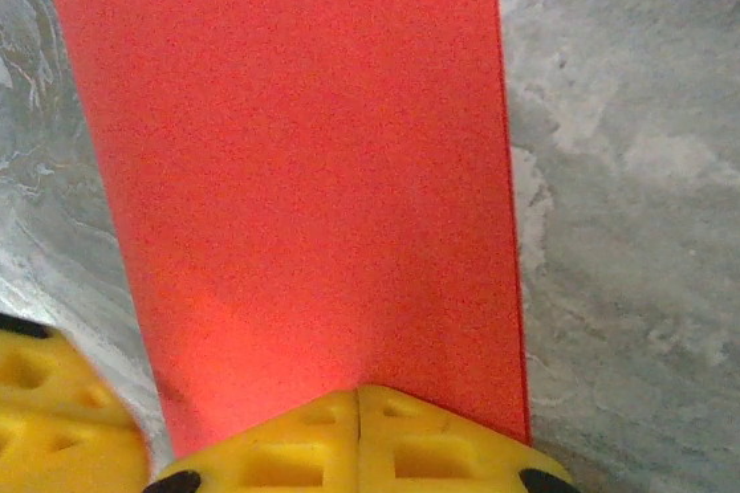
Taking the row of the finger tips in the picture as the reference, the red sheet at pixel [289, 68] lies above it.
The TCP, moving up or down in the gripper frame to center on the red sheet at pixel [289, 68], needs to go 0.058 meters up.
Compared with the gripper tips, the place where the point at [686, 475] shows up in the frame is lower.
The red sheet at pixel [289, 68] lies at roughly 0.085 meters from the camera.
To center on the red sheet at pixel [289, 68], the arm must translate left.
